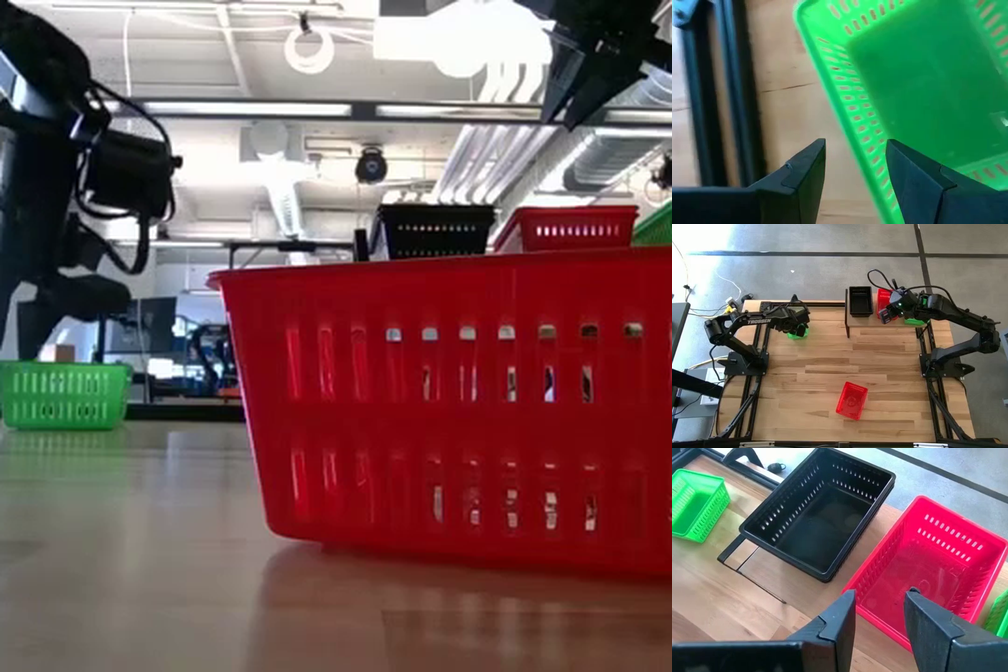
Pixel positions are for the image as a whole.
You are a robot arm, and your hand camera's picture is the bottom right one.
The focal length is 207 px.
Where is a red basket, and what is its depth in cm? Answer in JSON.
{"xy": [933, 577], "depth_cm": 27.6}
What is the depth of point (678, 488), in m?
0.468
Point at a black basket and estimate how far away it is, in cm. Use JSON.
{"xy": [818, 514], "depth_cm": 29.7}
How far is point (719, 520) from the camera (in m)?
0.477
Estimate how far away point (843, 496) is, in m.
0.308
